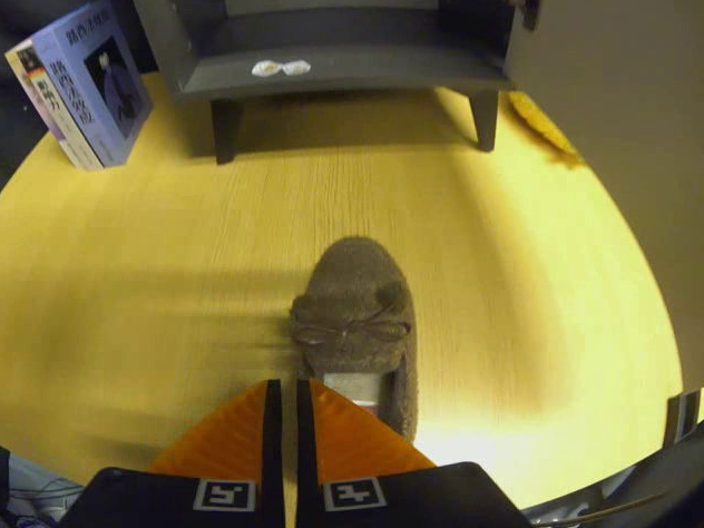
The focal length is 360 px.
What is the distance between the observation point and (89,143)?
0.370 meters

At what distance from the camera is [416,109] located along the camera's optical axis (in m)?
0.472

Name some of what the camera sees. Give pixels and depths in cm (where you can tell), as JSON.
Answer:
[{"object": "brown fuzzy shoe", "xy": [358, 319]}, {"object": "yellow wood counter", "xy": [104, 308], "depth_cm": 30.0}, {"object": "book", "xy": [84, 86], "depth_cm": 29.8}]

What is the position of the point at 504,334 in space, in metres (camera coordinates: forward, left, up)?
(0.302, -0.137, -0.073)

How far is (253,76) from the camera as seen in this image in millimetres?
315

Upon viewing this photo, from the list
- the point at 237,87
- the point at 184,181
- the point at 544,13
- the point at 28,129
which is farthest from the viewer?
the point at 28,129

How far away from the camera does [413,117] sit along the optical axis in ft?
1.514

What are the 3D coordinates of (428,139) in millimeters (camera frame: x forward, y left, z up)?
(435, -102, 177)

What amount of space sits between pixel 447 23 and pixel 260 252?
46.4cm

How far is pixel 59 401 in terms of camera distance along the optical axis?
240 mm

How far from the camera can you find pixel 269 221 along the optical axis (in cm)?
36.2

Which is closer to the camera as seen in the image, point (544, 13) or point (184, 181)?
point (544, 13)

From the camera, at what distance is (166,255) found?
0.338 metres

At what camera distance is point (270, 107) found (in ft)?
1.543

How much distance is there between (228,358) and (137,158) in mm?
353

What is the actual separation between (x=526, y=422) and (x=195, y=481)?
28.4cm

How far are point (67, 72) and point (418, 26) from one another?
1.540ft

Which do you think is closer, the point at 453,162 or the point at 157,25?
the point at 157,25
